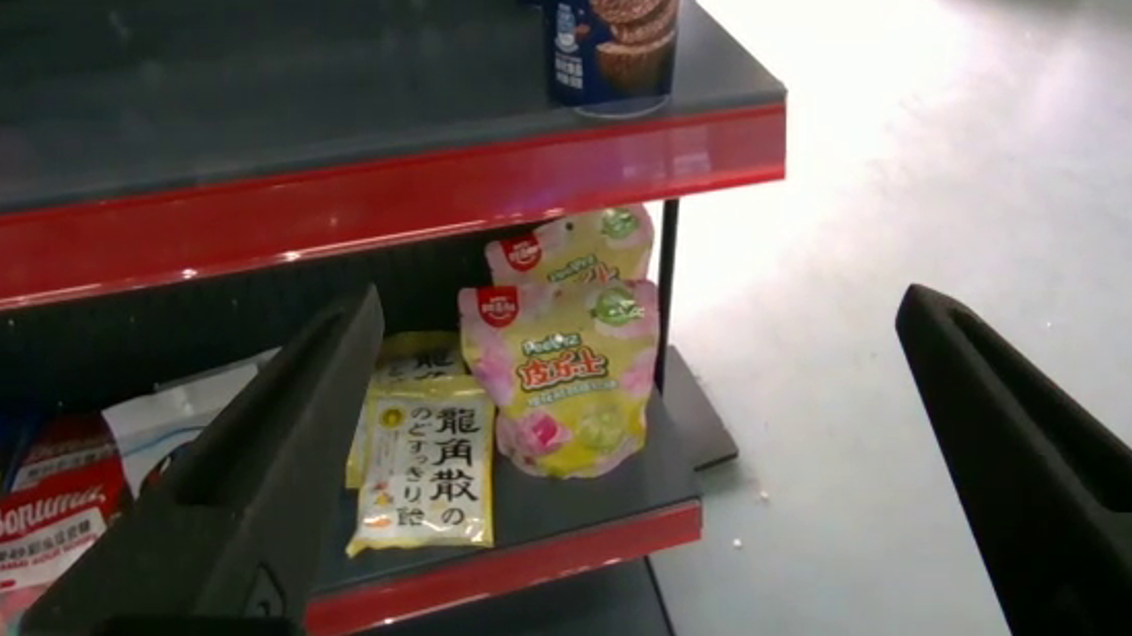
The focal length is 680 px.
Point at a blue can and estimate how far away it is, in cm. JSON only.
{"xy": [608, 33], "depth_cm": 30.7}
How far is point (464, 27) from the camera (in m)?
0.416
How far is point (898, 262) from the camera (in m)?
1.657
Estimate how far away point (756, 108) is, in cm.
34.7
